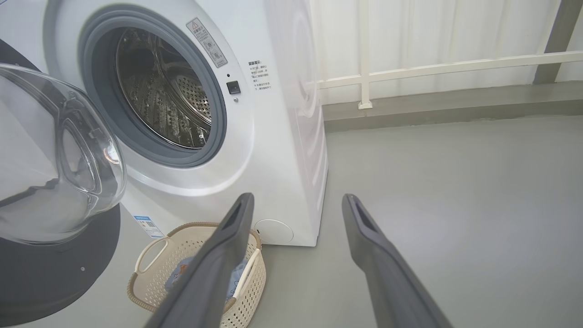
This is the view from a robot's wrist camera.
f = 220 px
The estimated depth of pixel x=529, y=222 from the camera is 576 mm.
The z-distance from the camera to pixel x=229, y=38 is 353 mm.
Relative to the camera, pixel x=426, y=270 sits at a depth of 537 mm.
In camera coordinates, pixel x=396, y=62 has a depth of 1158 mm.
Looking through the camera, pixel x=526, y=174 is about 715 mm away.
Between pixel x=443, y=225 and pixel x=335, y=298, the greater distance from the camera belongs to pixel x=443, y=225.
